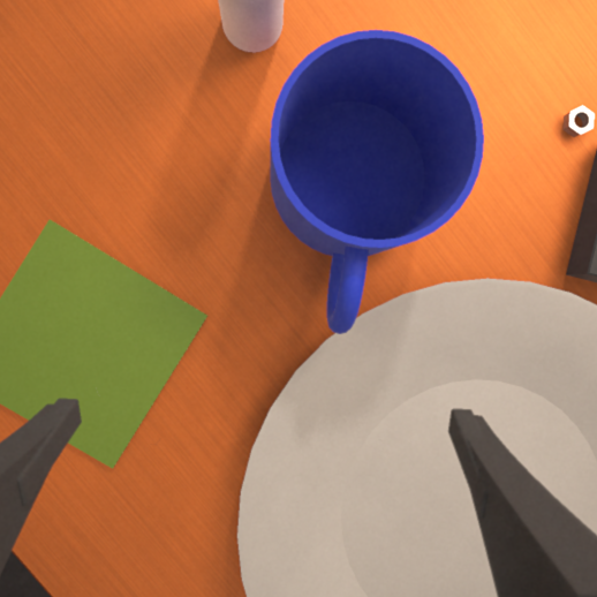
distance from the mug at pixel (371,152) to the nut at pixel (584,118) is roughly five inches
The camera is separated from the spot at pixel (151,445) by eleven inches.
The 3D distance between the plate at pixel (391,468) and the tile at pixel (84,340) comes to seven inches.
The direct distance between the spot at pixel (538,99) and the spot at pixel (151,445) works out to eleven inches.
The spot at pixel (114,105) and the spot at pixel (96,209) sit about two inches from each other.
